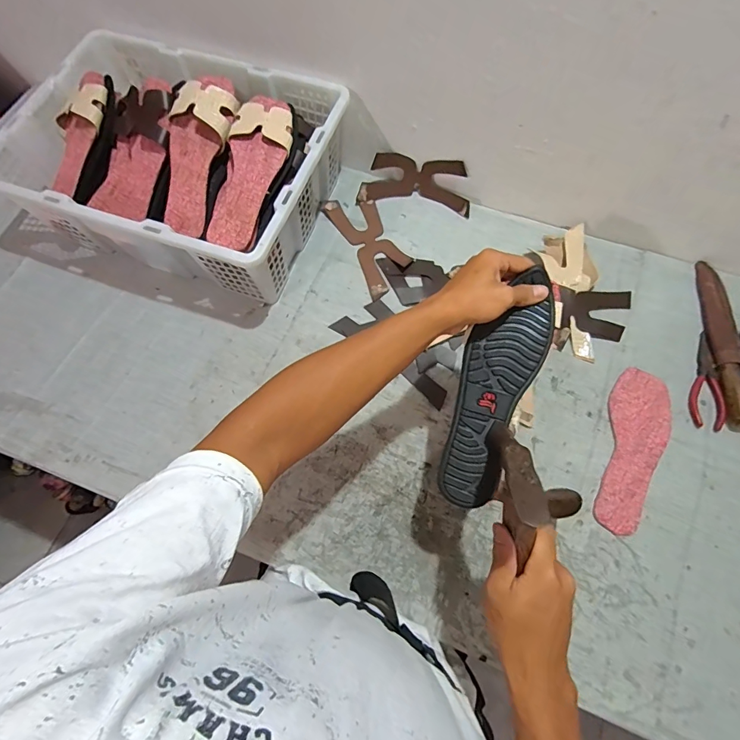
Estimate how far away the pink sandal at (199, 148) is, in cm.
61.3
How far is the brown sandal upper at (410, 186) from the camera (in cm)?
75.2
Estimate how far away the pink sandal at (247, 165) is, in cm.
59.1
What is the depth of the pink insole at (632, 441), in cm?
60.6
